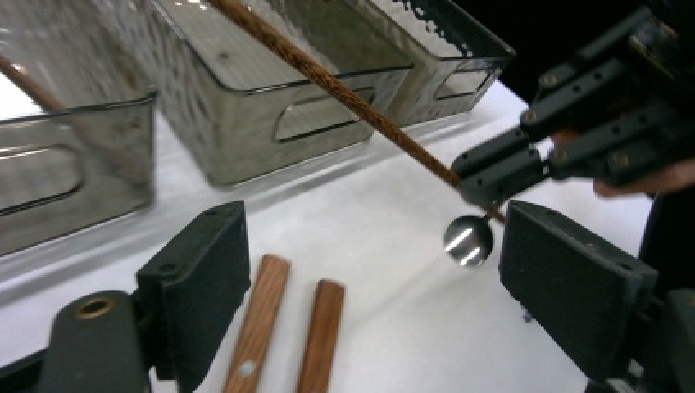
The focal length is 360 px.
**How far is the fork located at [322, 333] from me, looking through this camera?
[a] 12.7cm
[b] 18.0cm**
[b]

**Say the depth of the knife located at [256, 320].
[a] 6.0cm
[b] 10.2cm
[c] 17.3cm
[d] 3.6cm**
[c]

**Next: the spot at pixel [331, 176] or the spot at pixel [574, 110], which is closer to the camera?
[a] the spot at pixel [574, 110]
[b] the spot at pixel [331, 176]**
[a]

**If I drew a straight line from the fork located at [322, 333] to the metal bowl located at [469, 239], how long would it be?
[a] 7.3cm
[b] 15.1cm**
[b]

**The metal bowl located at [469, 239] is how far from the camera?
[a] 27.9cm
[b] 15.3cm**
[a]

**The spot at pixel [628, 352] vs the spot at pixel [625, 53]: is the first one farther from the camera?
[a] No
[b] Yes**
[a]

